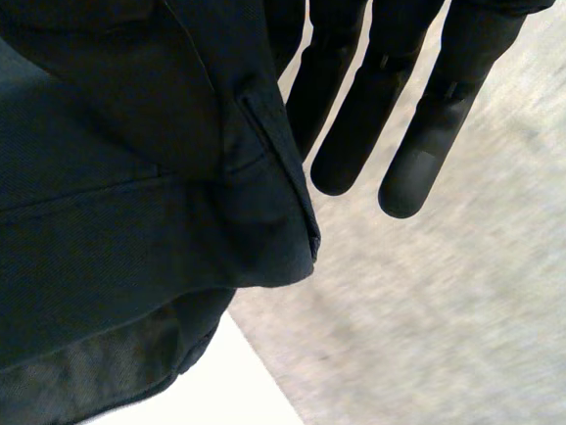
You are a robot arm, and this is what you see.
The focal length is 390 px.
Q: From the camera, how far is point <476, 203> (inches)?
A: 22.8
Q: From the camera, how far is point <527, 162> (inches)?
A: 21.9
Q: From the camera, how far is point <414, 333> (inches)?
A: 24.0
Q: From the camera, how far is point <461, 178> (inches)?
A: 22.9
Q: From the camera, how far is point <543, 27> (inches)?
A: 21.4
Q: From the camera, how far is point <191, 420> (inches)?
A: 18.7
